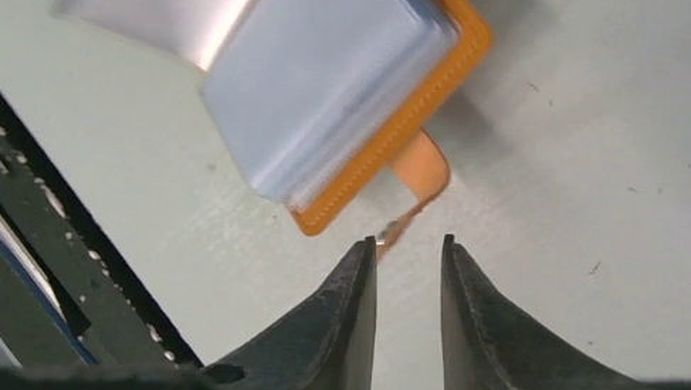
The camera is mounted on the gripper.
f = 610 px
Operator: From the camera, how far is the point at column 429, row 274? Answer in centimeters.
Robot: 25.1 cm.
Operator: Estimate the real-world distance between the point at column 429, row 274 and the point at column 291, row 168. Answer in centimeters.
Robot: 7.6 cm.
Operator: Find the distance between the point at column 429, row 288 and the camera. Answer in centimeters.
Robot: 25.3 cm.
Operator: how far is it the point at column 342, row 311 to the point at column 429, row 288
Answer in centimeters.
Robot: 16.0 cm.
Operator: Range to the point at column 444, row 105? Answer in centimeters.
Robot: 22.2 cm.
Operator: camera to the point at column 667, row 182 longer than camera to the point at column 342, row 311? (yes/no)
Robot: Yes.
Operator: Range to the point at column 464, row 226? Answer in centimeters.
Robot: 23.5 cm.
